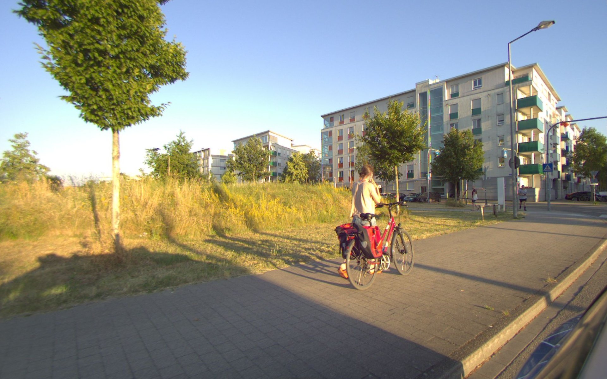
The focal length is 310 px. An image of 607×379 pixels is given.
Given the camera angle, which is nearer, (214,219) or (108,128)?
(108,128)

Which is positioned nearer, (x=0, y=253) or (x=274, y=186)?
(x=0, y=253)

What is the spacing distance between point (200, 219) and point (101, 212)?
2.53 m

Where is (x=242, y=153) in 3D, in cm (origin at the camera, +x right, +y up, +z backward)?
(-541, 290, -2970)

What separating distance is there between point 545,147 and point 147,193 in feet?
176

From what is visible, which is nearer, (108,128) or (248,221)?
(108,128)

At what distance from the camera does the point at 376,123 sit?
49.1 ft

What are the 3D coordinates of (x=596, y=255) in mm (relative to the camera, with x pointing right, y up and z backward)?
(6238, -1412, -6584)

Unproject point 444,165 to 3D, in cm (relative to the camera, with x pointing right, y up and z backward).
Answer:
(1267, 174, -2749)

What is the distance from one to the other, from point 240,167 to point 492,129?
36.3m

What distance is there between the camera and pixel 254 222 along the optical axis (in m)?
10.8

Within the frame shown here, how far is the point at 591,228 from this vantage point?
10641 mm

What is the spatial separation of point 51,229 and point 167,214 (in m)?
2.78

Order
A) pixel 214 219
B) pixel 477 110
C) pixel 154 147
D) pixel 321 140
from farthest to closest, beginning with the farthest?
pixel 321 140 → pixel 477 110 → pixel 154 147 → pixel 214 219

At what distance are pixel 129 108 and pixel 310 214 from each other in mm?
8201

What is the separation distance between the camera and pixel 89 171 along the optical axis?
978 centimetres

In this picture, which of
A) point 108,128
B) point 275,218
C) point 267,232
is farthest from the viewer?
point 275,218

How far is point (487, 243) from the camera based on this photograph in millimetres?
7742

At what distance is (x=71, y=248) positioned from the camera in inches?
255

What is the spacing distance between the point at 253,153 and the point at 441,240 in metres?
24.1

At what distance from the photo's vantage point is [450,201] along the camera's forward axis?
27397mm

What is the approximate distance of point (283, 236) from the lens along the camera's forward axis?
9002mm

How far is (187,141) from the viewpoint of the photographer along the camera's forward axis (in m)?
34.2
